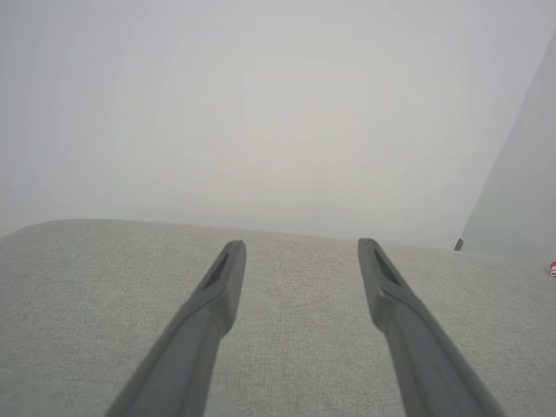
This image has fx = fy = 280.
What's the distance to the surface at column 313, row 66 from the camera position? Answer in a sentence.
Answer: Judging by eye, the surface at column 313, row 66 is 54.6cm from the camera.
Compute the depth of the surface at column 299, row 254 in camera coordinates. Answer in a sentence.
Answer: The surface at column 299, row 254 appears at a camera distance of 38.5cm.
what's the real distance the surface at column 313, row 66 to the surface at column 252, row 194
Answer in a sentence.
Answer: Measured point to point, the surface at column 313, row 66 and the surface at column 252, row 194 are 29.0cm apart.
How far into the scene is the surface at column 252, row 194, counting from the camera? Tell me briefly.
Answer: The depth of the surface at column 252, row 194 is 65.3cm.
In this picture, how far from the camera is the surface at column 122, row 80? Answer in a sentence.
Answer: From the lens, the surface at column 122, row 80 is about 55.4cm away.
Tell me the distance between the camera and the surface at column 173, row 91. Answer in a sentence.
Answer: Seen from the camera, the surface at column 173, row 91 lies at a depth of 56.3cm.
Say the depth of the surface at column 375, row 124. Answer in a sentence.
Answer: From the viewpoint of this photo, the surface at column 375, row 124 is 59.3cm away.
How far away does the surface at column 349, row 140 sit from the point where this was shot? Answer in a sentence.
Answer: Seen from the camera, the surface at column 349, row 140 lies at a depth of 60.5cm.
